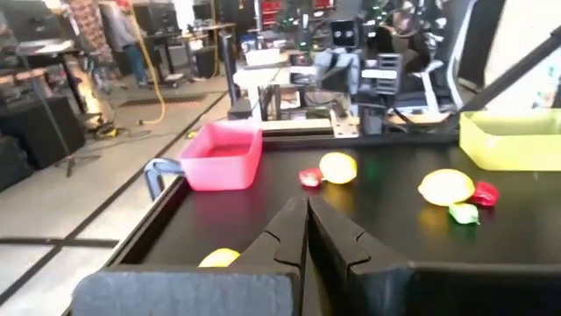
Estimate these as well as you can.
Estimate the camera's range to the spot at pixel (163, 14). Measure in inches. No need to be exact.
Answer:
180 in
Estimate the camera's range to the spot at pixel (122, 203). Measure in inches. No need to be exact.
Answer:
81 in
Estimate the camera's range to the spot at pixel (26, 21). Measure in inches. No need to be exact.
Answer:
117 in
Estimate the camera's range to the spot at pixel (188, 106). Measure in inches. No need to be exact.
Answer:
164 in
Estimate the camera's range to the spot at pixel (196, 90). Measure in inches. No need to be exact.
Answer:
196 in
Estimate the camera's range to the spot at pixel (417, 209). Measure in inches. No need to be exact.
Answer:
16 in
